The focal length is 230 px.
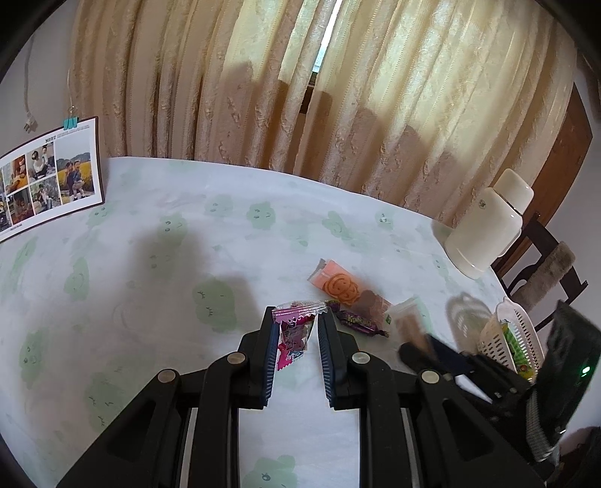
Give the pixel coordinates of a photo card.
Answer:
(45, 176)

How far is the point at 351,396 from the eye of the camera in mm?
64

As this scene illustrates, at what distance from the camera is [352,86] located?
1.806 feet

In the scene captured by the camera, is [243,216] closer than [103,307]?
No

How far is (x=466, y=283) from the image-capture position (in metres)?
0.39

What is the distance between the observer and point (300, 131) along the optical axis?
2.507ft

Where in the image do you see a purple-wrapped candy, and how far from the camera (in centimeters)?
(355, 322), 25.0 centimeters

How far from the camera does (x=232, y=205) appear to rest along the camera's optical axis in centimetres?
34.1

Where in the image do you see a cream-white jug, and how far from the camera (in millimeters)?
(488, 225), 344 millimeters

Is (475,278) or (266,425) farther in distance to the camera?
(475,278)

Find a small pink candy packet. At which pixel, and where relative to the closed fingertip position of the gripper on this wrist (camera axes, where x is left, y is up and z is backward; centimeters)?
[293, 330], offset (0.3, -0.4, 1.7)

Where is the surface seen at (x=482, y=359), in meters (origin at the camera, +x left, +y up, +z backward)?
(-0.174, -0.099, -0.151)

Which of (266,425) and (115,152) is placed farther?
(115,152)

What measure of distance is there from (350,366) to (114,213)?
14.34 inches

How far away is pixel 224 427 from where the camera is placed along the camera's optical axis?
0.04 m

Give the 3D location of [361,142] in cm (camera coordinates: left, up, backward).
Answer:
(-24.3, 43.9, -80.6)

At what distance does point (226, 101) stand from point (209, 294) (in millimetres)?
733

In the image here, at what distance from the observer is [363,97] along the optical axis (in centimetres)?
68.0

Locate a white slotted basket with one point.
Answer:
[520, 330]

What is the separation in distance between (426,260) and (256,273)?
0.32 meters

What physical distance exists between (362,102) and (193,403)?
0.92 m

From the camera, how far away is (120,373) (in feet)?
0.47
